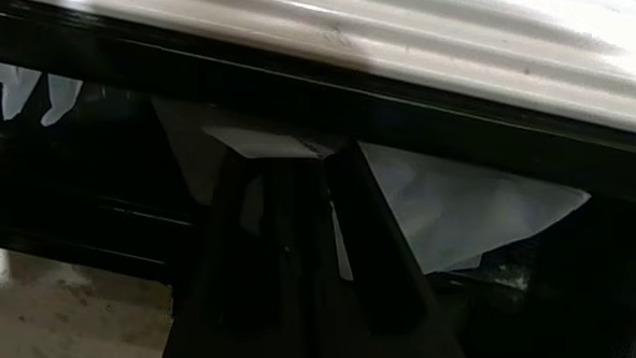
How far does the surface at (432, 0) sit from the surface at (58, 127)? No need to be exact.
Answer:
9 centimetres
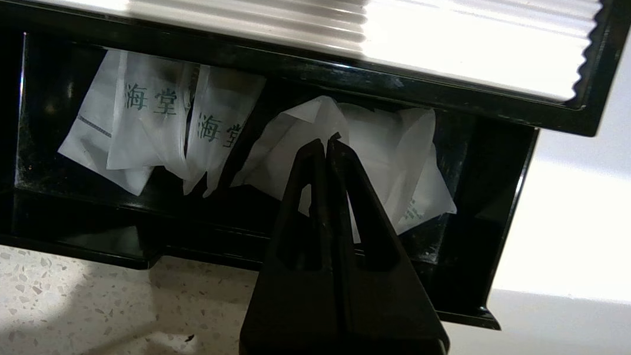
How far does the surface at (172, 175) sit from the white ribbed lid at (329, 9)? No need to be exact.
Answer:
10 centimetres
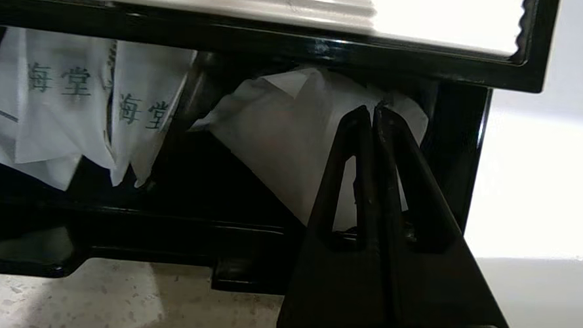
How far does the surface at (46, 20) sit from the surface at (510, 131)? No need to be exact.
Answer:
31 centimetres
